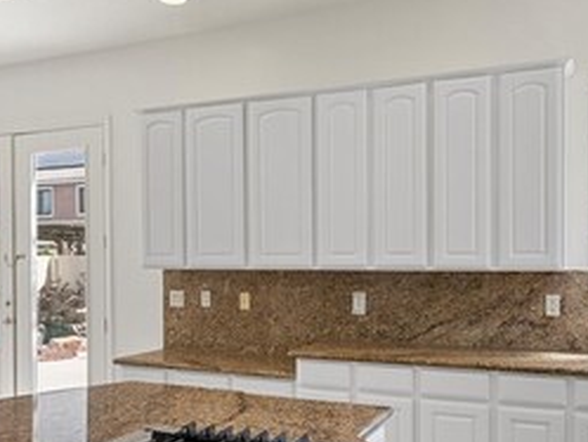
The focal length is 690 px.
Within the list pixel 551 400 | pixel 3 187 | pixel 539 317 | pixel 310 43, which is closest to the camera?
pixel 551 400

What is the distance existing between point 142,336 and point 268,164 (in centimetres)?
169

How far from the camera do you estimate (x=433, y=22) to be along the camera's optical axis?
4.12m

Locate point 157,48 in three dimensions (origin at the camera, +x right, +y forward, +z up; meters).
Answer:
(-0.97, 4.93, 1.21)

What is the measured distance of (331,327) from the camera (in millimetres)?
4190

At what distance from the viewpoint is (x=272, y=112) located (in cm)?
402

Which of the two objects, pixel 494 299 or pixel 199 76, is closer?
pixel 494 299

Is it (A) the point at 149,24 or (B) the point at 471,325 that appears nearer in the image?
(B) the point at 471,325

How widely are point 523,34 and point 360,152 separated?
3.66 ft

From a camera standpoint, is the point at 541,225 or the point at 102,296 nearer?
the point at 541,225

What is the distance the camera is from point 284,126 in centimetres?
398

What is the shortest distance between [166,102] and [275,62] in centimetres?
86

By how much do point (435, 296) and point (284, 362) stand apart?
0.96 m

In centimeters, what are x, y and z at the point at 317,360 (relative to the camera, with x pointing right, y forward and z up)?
(12, 361, -74)

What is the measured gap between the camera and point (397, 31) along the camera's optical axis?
4208mm

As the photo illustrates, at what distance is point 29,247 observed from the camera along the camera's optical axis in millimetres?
5334

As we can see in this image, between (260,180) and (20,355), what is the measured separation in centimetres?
265

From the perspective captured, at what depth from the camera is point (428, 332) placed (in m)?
3.94

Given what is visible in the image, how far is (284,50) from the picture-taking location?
14.8 feet

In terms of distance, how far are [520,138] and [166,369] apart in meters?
2.28

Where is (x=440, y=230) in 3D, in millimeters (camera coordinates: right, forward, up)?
(761, 3615, -55)

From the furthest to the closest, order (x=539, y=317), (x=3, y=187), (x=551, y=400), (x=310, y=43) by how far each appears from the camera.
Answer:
1. (x=3, y=187)
2. (x=310, y=43)
3. (x=539, y=317)
4. (x=551, y=400)

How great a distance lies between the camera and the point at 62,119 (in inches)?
208
